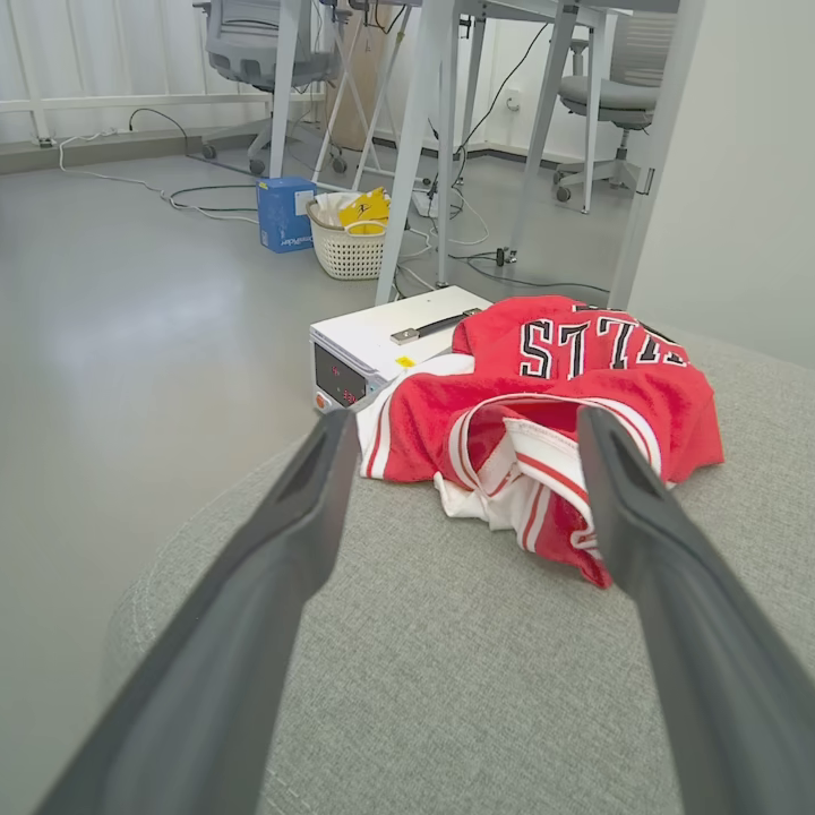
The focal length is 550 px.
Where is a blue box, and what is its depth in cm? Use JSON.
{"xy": [282, 196], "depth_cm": 163.1}
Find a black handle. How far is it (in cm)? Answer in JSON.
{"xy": [770, 760], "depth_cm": 5.1}
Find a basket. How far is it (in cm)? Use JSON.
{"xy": [348, 252], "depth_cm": 153.1}
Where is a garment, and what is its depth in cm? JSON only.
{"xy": [469, 426], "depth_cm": 30.6}
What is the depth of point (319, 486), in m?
0.084
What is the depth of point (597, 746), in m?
0.212
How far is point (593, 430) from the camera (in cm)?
9.9
